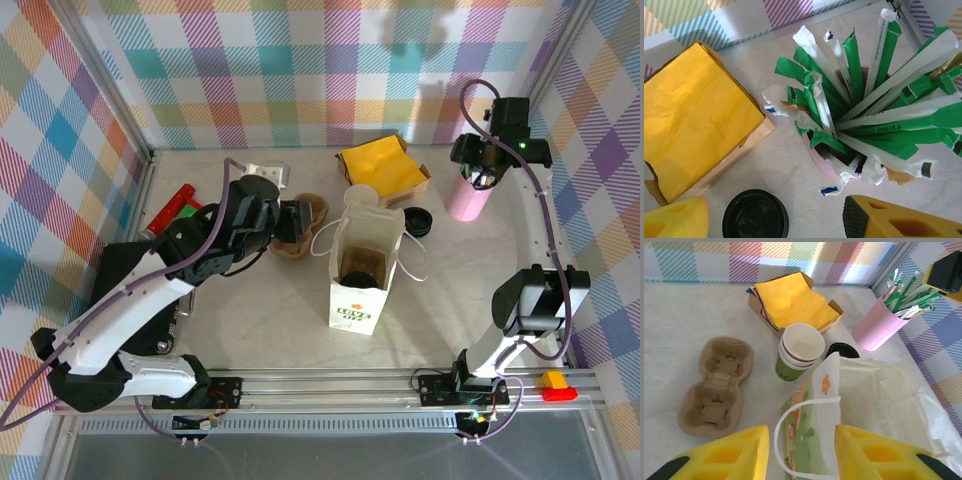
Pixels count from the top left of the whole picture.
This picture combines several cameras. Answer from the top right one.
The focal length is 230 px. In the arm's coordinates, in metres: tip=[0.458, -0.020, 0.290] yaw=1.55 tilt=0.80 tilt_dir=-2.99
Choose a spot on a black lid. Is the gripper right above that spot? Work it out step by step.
Black lid: at (755, 223)
Where the gripper would land: (807, 203)
Gap right in the image ~ -0.075 m
Gap up in the image ~ -0.029 m
Image right, in the arm's axes = (cos(yaw), sin(yaw)) = (cos(1.55), sin(1.55)) = (0.021, 1.000)
Image up, in the arm's axes = (-sin(yaw), cos(yaw)) = (-1.000, 0.021)
Move = gap right * image right + gap up * image up = -0.075 * (0.021, 1.000) + (-0.029) * (-1.000, 0.021) = (0.027, -0.076) m
Goal = tip + move = (0.458, -0.020) + (0.027, -0.076) = (0.485, -0.096) m
Distance to move = sqrt(0.027**2 + (-0.076)**2) = 0.081 m
Lined up (within 0.02 m)? 0.081 >= 0.02, so no
